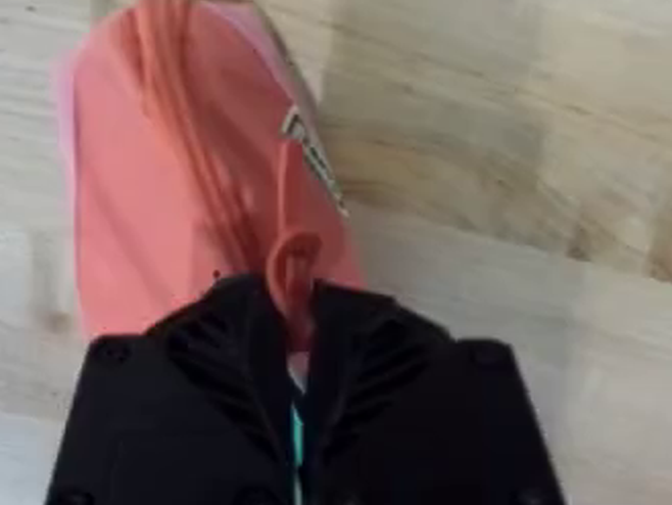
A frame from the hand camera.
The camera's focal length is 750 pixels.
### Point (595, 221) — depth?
301 mm

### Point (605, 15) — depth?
269 mm

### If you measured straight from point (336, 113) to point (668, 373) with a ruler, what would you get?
185 mm

